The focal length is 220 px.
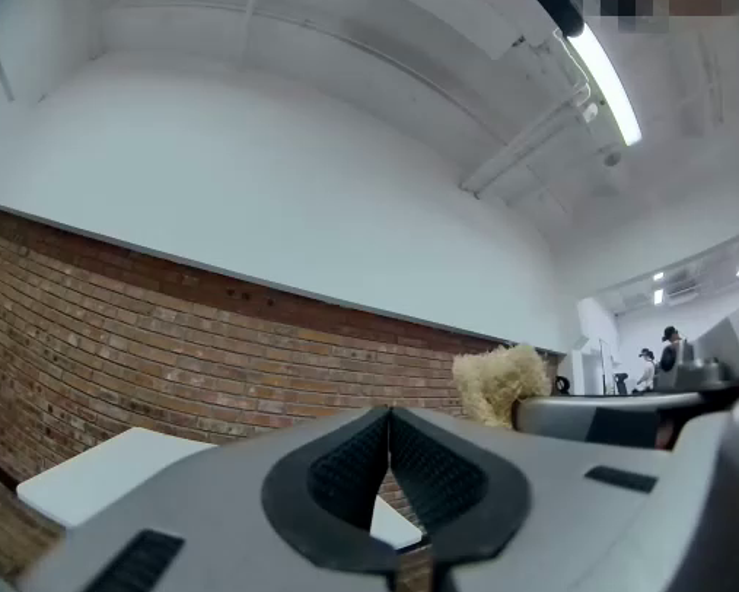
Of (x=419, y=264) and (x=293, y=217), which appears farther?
(x=419, y=264)

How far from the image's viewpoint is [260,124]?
1.11 meters

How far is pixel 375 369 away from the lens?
1.14 m

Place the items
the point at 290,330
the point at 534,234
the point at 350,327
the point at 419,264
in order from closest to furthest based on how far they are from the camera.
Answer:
the point at 290,330 → the point at 350,327 → the point at 419,264 → the point at 534,234

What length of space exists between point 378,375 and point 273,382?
530mm

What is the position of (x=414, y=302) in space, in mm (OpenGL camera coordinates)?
(252, -37, -1212)

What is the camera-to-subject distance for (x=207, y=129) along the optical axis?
0.95 metres

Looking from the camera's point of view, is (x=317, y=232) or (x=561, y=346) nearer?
(x=317, y=232)

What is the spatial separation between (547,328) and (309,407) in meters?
2.36

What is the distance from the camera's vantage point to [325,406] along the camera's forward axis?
3.206ft

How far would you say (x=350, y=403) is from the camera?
1.03m

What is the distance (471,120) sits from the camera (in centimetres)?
157.8

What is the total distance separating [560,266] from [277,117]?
11.625 feet

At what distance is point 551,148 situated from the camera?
1573mm

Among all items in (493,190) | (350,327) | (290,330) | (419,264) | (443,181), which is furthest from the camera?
(493,190)

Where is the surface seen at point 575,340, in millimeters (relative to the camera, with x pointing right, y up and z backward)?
(2492, -540, -2026)

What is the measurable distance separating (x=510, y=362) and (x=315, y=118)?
6.076ft

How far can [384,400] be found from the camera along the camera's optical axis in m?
1.11

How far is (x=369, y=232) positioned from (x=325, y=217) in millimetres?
256

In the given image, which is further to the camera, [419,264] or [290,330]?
[419,264]

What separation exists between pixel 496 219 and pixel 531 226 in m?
1.01

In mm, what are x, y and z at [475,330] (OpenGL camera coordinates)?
(714, -231, -1374)

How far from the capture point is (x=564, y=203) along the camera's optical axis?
2166mm
